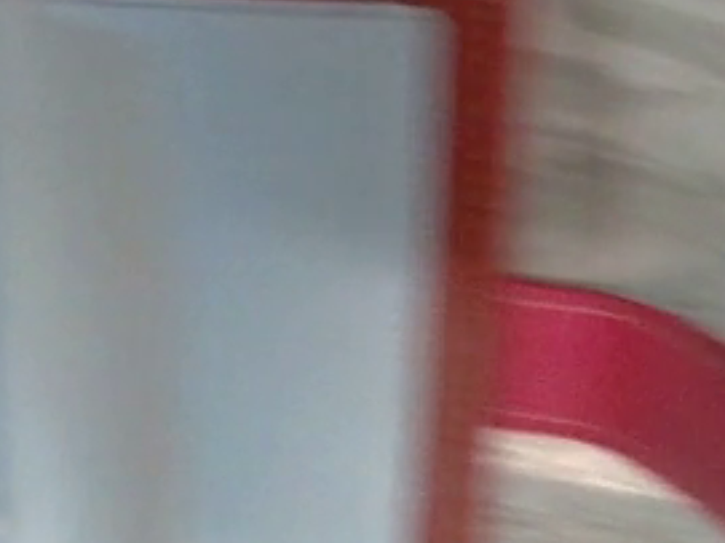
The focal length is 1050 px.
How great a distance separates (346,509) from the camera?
6.04 inches

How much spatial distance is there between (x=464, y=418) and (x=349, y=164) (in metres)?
0.04

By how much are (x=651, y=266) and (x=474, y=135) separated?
0.03 meters

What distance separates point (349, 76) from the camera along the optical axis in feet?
0.45

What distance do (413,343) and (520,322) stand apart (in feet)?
0.05

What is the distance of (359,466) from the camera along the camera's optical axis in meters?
0.15

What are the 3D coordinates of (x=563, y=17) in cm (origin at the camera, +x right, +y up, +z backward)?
(2.5, 3.2, -13.0)

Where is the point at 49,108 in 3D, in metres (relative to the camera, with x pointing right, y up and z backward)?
(-0.042, 0.022, -0.137)

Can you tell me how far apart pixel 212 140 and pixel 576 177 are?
48mm

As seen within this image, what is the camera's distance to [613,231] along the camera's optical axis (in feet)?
0.45

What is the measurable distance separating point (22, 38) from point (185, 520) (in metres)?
0.07

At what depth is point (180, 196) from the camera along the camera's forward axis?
13.9 cm

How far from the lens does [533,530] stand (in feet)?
0.50

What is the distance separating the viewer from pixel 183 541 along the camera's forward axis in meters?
0.16

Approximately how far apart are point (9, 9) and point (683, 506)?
0.11 metres

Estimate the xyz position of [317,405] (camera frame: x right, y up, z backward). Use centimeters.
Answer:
(-0.7, -1.9, -14.9)

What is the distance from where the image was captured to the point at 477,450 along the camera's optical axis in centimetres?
14.9

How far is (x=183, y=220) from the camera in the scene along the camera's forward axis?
0.461ft
